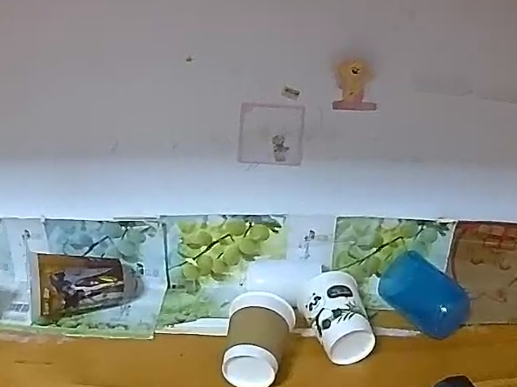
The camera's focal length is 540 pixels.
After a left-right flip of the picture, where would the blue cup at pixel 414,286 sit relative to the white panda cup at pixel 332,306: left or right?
left
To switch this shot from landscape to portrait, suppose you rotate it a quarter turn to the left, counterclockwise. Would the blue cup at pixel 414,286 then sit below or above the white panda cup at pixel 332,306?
above
